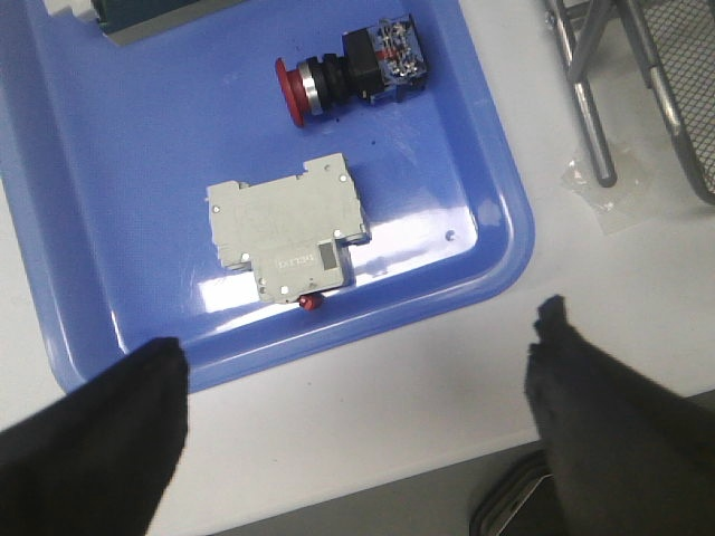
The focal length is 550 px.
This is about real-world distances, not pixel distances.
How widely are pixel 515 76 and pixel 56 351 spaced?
298 mm

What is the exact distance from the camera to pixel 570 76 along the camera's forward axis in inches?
11.71

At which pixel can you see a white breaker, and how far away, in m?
(287, 229), 0.280 m

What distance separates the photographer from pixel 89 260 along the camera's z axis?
1.045 ft

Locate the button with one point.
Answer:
(352, 68)

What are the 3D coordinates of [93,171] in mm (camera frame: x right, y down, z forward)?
(-159, -43, 331)

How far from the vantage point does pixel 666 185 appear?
306 mm

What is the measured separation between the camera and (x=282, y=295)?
0.278 meters

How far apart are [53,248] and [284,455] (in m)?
0.171

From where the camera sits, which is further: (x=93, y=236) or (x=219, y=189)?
(x=93, y=236)

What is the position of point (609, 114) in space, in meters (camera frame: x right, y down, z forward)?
(0.142, -0.073, 0.312)

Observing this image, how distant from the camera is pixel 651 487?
0.233ft

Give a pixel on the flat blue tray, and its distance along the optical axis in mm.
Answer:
(469, 145), 296 mm

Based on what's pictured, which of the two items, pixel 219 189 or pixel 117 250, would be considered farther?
pixel 117 250

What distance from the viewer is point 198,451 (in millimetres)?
314

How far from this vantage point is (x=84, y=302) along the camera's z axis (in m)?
0.308

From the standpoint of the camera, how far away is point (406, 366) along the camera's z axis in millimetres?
307

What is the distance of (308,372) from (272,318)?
37 mm

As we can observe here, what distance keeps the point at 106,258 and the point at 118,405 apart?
0.269 meters

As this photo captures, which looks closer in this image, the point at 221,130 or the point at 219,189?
the point at 219,189
